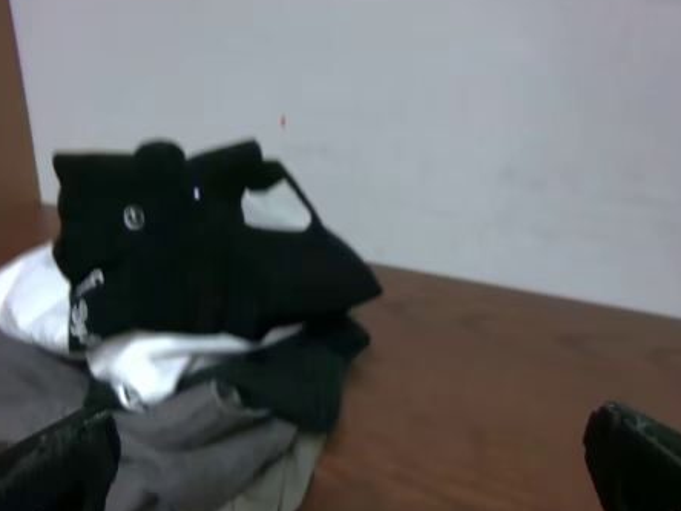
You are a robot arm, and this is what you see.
- the grey garment at x=2, y=390 left-right relation to gripper: left
- forward reach from the gripper tips to the grey garment at x=2, y=390: 16.1 centimetres
